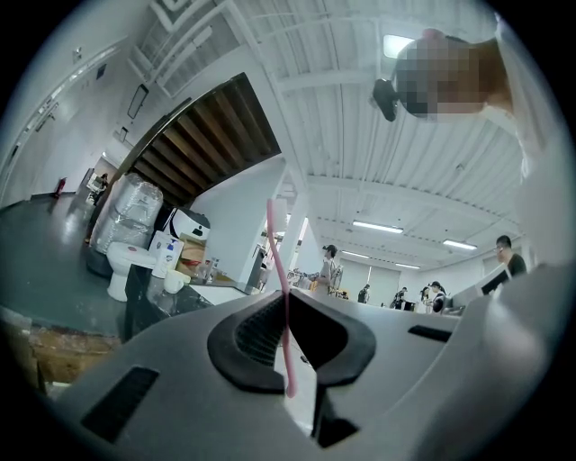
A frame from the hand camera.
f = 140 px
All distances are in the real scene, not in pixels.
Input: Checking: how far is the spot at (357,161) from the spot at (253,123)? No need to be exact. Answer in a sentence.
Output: The spot at (357,161) and the spot at (253,123) sit about 1.6 m from each other.
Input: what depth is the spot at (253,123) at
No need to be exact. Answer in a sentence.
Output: The distance between the camera and the spot at (253,123) comes out to 1.5 m.
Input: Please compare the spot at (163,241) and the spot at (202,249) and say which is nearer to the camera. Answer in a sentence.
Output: Looking at the spot at (163,241) and the spot at (202,249), what sits nearer the lens is the spot at (163,241).
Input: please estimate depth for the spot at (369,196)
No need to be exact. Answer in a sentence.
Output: From where the picture was taken, the spot at (369,196) is about 2.5 m away.
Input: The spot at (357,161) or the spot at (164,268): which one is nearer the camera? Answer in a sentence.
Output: The nearer to the camera, of the spot at (357,161) and the spot at (164,268), is the spot at (164,268).
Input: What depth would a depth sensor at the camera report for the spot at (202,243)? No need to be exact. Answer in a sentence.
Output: The camera sees the spot at (202,243) at a depth of 1.5 m.
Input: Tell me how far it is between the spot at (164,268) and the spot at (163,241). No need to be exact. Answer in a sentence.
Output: A straight line from the spot at (164,268) to the spot at (163,241) would be 0.9 m long.
